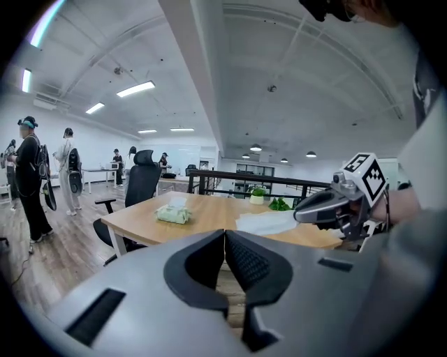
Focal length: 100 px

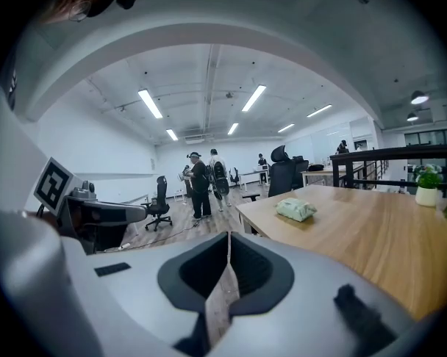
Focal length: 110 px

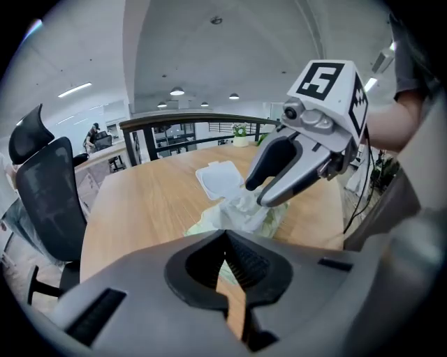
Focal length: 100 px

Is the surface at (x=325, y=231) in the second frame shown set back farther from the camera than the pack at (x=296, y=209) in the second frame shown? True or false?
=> false
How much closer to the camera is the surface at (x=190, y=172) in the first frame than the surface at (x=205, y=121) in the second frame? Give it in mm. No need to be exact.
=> 3350 millimetres
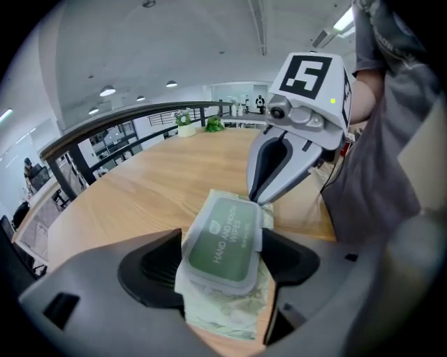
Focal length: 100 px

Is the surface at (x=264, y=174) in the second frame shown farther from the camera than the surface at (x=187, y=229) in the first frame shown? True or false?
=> true
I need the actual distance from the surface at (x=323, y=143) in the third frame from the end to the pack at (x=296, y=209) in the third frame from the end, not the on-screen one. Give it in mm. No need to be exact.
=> 5597 millimetres
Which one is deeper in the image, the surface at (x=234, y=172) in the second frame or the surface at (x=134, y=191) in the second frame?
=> the surface at (x=234, y=172) in the second frame
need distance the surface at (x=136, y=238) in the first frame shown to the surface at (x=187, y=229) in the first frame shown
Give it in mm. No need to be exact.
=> 222 millimetres
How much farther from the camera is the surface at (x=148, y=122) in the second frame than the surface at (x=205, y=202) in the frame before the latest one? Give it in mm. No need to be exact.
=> 3251 millimetres
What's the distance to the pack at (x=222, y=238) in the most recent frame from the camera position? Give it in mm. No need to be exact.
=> 94 millimetres
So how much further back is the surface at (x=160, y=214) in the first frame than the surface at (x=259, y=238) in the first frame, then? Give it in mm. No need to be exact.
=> 376 millimetres
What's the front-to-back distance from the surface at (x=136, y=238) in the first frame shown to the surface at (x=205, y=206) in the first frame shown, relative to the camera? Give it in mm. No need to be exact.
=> 453 millimetres
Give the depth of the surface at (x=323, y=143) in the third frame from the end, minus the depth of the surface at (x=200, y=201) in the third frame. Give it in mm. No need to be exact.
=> 3521 millimetres
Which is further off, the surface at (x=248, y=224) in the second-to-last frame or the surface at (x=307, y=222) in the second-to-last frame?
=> the surface at (x=307, y=222) in the second-to-last frame
